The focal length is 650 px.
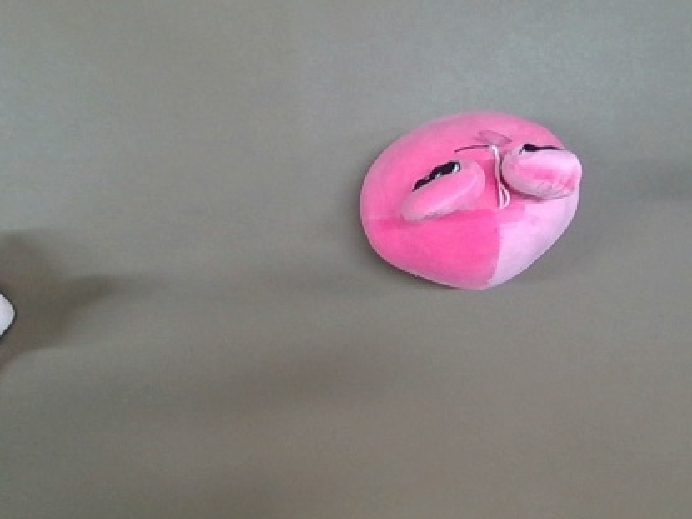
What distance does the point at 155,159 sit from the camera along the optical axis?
65.5 cm

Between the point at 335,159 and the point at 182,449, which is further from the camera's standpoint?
the point at 182,449

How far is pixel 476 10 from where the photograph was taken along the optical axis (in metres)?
0.607

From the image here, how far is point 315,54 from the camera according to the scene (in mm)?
626

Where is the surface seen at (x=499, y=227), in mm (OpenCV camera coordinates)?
(120, -25, 501)

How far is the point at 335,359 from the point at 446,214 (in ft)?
0.806

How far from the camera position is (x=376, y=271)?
0.654 m

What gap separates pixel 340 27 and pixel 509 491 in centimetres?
50.8

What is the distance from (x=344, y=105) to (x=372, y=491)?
40.7 centimetres

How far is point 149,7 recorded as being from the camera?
2.076ft

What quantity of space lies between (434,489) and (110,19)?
573 mm

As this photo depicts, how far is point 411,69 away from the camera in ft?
2.036

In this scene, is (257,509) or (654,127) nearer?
(654,127)

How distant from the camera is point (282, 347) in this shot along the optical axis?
675 millimetres

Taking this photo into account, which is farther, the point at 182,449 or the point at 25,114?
the point at 182,449

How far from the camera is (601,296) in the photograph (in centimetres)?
63.8

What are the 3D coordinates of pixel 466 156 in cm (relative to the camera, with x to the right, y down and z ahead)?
(9.3, -8.0, 50.0)

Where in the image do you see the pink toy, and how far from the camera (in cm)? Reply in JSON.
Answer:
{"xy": [471, 201], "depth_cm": 46.7}
